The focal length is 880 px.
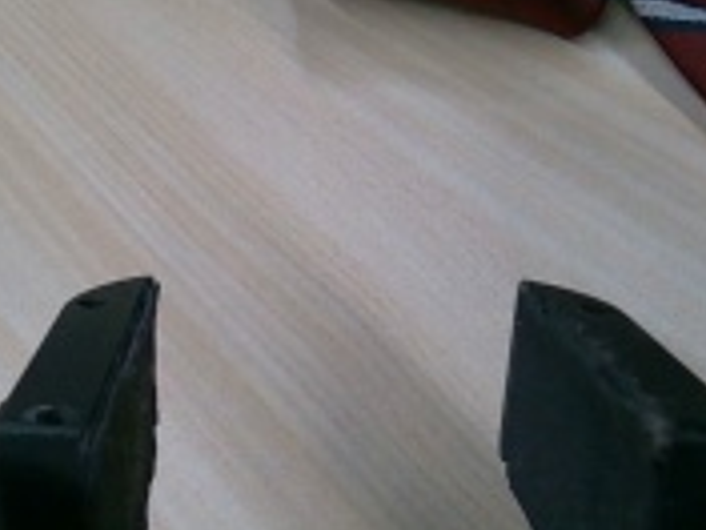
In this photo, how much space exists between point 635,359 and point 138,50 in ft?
0.479

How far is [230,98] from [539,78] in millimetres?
63

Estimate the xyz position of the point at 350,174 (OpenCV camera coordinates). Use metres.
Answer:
(-0.001, -0.018, 0.176)

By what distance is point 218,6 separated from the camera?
0.196 metres

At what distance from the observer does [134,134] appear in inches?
7.32

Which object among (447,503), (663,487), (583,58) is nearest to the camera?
(663,487)

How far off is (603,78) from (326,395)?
8.2cm

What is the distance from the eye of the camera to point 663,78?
17.5cm

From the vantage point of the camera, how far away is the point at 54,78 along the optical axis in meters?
0.195

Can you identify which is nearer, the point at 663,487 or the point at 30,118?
the point at 663,487

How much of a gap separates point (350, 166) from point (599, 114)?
48 mm

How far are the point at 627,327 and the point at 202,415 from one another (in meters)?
0.092

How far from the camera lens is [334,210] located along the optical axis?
173 millimetres

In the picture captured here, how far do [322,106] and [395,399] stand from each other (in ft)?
0.209

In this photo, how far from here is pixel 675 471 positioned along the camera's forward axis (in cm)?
7.2

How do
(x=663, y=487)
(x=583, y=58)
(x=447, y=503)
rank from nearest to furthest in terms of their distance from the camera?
(x=663, y=487)
(x=447, y=503)
(x=583, y=58)

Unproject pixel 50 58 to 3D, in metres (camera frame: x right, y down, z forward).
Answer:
(-0.071, -0.048, 0.197)

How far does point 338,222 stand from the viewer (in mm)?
172

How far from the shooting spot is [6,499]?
0.221 ft

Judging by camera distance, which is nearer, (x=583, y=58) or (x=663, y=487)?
(x=663, y=487)

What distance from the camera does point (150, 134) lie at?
0.608ft

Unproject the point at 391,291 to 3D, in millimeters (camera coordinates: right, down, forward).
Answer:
(6, 5, 165)

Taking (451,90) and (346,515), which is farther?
(451,90)
